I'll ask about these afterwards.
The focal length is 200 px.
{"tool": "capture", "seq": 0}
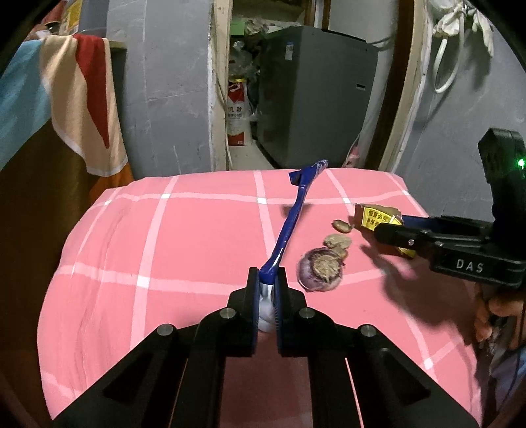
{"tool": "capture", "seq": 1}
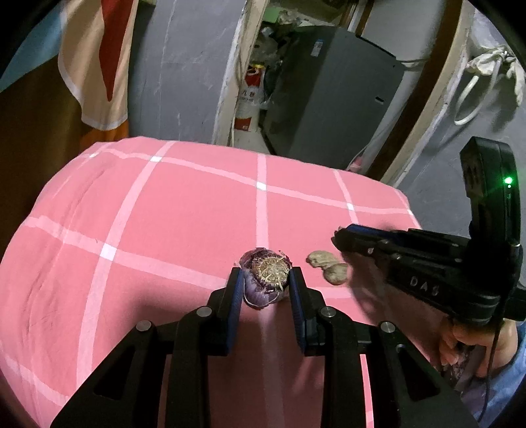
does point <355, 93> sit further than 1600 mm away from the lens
No
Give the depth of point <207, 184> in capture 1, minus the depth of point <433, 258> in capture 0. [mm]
68 mm
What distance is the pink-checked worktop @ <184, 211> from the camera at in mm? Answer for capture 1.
143 mm
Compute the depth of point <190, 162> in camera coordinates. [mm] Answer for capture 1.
178 mm
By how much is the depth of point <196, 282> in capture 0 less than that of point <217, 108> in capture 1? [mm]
308 mm
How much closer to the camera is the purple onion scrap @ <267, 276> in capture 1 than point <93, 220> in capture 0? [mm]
42 mm
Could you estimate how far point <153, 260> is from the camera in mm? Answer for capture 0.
143 mm
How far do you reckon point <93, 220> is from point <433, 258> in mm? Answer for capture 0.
305 mm
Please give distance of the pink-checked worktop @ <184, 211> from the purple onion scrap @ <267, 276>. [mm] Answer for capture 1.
79 mm
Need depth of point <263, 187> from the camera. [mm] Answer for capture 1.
195 mm
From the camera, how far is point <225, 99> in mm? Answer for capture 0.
456 mm
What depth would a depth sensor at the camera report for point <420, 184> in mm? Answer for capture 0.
699 mm
